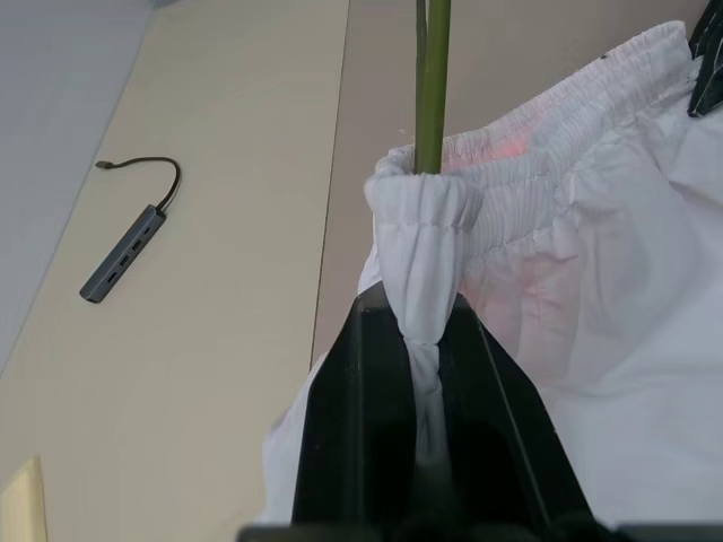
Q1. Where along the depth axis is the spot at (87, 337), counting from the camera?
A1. Relative to the camera, the spot at (87, 337) sits at a depth of 43.0 centimetres.

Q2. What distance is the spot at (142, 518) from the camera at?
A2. The depth of the spot at (142, 518) is 30.5 centimetres.

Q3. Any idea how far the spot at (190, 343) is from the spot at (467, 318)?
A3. The distance of the spot at (190, 343) from the spot at (467, 318) is about 33.3 centimetres.

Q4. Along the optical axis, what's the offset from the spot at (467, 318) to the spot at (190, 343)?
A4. From the viewpoint, the spot at (190, 343) is farther than the spot at (467, 318) by approximately 29.1 centimetres.

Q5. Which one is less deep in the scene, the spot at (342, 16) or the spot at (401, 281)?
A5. Of the spot at (342, 16) and the spot at (401, 281), the lower depth value goes to the spot at (401, 281).

